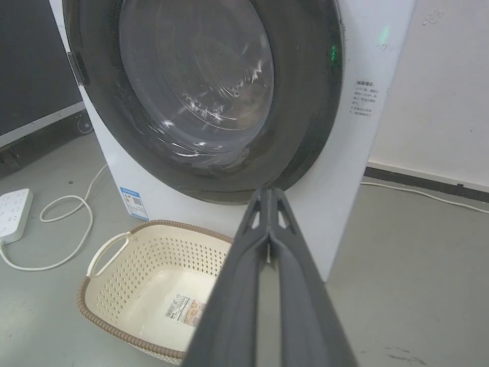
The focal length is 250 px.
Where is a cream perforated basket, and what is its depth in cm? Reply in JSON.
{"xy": [161, 270], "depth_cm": 64.2}
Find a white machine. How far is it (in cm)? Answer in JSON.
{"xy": [234, 87], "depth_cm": 44.5}
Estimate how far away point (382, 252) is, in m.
0.717
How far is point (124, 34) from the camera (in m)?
0.438
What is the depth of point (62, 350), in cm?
49.9
